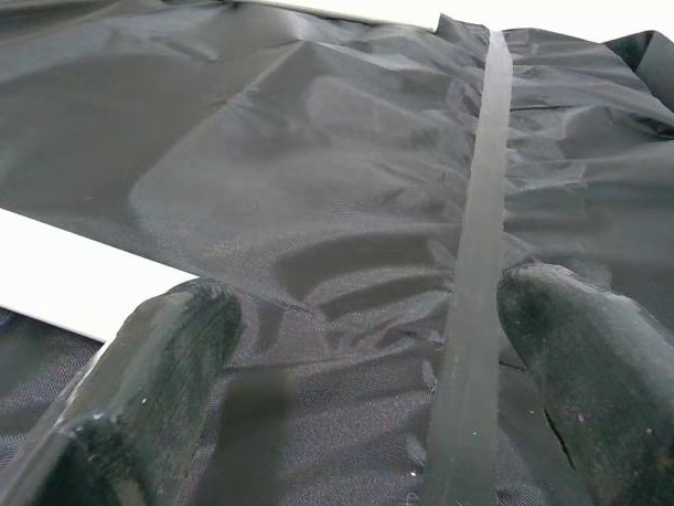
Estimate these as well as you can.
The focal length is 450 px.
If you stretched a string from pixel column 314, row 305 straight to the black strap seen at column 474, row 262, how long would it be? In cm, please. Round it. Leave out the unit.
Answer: 6
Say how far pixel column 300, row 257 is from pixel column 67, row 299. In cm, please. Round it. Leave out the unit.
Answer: 7
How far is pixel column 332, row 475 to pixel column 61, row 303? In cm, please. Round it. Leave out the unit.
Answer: 8
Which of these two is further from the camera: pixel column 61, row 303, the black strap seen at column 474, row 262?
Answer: black strap seen at column 474, row 262
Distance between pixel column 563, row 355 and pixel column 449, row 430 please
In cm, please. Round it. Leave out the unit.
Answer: 5
